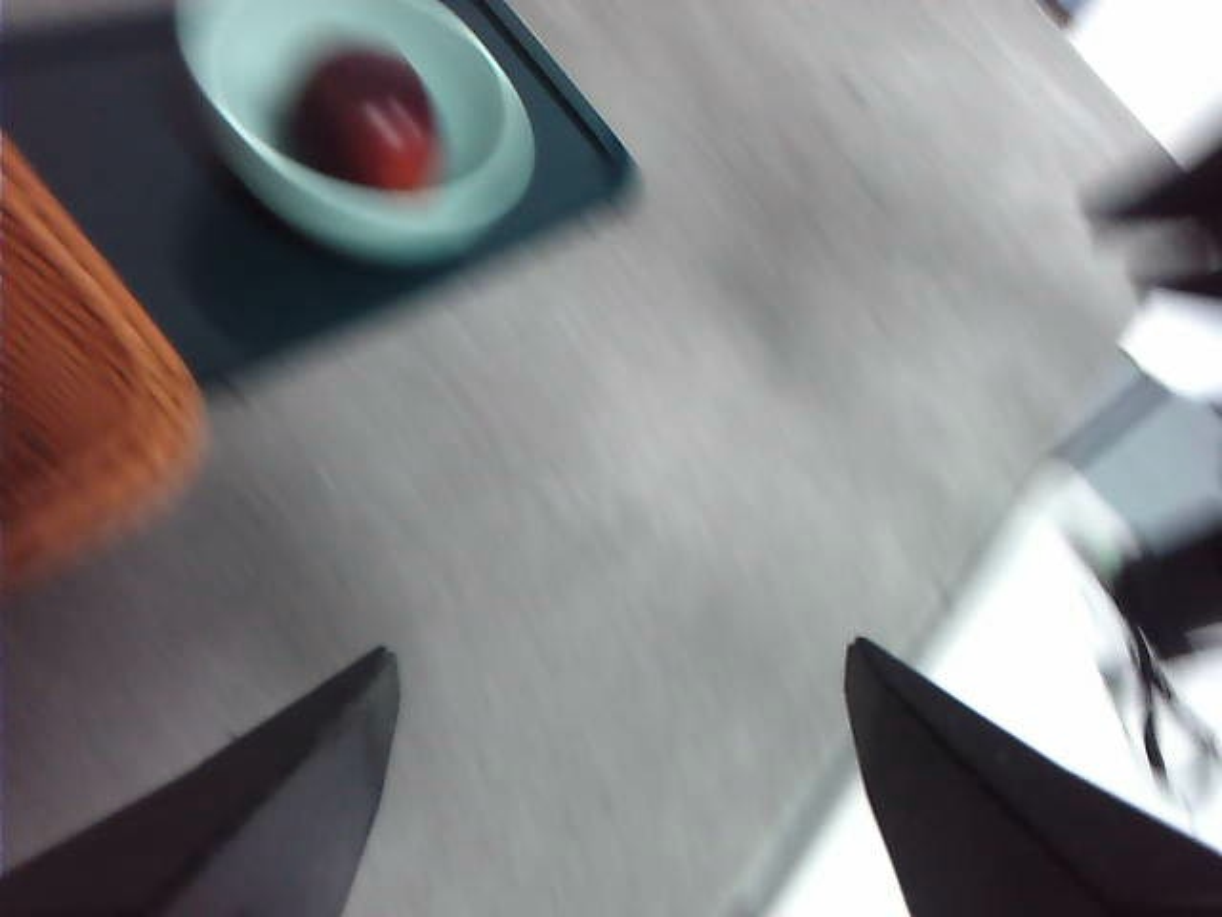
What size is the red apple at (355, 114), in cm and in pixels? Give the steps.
Real size ≈ 5.2 cm
Endpoints: (298, 102), (436, 131)
Size in the image = √((436 − 298)² + (131 − 102)²) = 141 px
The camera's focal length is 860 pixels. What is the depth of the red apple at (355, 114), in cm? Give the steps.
Distance from the camera = focal length × real size ÷ size in the image = 860 × 5.2 ÷ 141 = 31.7 cm
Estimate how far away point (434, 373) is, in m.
0.357
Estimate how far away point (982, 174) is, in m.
0.635
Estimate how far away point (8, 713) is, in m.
0.247
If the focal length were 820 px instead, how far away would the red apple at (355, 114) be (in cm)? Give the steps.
Distance from the camera = focal length × real size ÷ size in the image = 820 × 5.2 ÷ 141 = 30.2 cm
